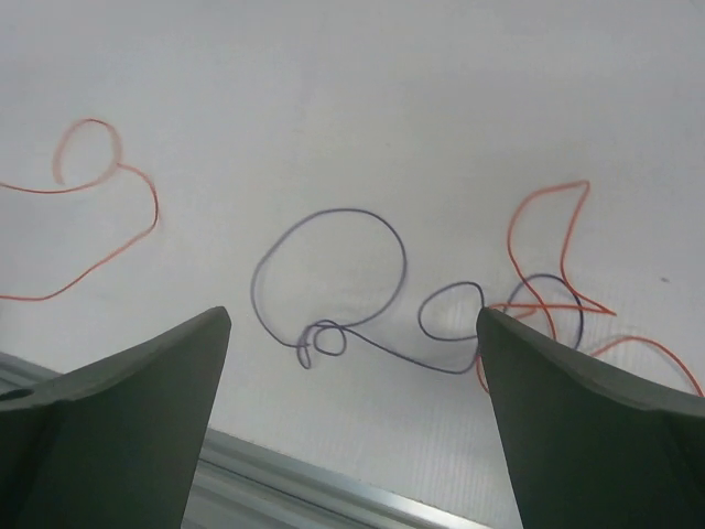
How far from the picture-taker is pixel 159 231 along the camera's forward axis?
414 mm

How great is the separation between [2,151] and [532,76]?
0.596 m

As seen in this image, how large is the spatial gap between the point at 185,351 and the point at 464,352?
0.228 metres

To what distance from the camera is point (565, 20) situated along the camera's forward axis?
30.9cm

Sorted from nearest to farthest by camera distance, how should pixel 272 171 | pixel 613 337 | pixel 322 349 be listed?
pixel 613 337
pixel 322 349
pixel 272 171

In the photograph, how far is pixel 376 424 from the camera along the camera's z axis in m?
0.317

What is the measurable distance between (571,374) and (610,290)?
0.734 feet

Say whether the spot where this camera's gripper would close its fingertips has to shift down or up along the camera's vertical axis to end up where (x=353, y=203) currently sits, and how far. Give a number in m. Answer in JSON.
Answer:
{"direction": "up", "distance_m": 0.072}

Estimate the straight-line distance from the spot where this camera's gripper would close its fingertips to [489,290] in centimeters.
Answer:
18.1

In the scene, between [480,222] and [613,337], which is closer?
[613,337]

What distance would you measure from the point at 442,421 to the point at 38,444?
275 mm

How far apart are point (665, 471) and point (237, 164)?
0.386 m

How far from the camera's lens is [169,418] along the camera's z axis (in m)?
0.104

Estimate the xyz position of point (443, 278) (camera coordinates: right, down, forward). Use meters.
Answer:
(0.065, 0.006, 0.314)

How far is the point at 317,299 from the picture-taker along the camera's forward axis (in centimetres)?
34.7

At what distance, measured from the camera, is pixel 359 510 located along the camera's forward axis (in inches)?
12.38

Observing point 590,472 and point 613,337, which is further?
point 613,337

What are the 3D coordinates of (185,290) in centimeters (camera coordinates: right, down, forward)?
(-15.5, 1.8, 39.4)

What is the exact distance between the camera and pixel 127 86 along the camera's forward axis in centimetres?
45.8

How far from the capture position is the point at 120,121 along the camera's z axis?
17.86 inches

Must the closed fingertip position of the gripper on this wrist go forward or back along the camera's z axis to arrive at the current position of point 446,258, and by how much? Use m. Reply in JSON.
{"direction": "forward", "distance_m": 0.166}

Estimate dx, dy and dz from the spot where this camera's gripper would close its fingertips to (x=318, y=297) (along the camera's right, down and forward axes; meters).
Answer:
(-0.027, 0.004, 0.197)

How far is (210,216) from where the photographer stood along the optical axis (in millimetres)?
395

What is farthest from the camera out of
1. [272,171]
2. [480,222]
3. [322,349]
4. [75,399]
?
[272,171]

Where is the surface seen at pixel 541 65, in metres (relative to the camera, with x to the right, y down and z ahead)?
(0.137, -0.149, 0.311)

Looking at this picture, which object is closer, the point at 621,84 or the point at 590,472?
the point at 590,472

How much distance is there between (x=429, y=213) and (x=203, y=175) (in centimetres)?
21.9
